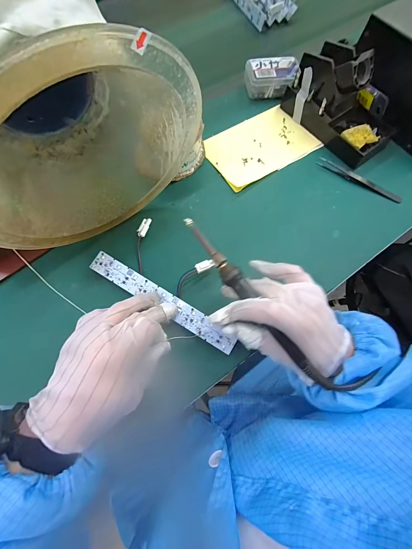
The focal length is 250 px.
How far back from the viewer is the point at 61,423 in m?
0.19

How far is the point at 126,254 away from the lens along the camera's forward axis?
0.32 metres

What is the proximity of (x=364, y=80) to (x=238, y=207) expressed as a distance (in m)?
0.24

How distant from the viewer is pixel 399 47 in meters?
0.34

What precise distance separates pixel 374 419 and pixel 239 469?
0.13 meters

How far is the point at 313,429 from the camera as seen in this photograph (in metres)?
0.23

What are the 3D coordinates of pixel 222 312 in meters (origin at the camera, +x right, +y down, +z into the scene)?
(0.016, 0.036, 0.236)

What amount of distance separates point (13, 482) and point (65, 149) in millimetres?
301

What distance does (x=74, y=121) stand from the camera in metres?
0.28

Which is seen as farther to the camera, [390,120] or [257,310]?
[390,120]

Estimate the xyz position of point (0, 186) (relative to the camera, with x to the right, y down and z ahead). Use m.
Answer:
(-0.181, -0.078, 0.220)

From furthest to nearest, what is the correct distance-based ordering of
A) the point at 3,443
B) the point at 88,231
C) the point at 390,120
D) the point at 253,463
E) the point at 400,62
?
1. the point at 390,120
2. the point at 400,62
3. the point at 88,231
4. the point at 253,463
5. the point at 3,443

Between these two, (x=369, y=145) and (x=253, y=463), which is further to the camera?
(x=369, y=145)

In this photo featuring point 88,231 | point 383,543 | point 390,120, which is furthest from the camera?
point 390,120

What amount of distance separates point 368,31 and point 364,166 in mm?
182

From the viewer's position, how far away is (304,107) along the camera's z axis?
1.272 ft

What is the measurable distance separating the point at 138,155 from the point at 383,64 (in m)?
0.38

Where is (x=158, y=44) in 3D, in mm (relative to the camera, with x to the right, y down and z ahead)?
(-29, -144, 156)

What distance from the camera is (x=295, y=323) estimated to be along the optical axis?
0.22 meters

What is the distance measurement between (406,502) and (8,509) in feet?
0.84

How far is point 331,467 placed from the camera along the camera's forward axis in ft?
0.66

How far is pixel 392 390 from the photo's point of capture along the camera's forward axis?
226 mm

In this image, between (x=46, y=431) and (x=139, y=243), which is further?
(x=139, y=243)
